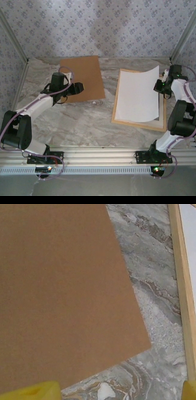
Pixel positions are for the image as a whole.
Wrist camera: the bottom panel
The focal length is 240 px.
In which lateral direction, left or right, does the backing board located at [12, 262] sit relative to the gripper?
left
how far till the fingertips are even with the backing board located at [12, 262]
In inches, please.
5.7 inches
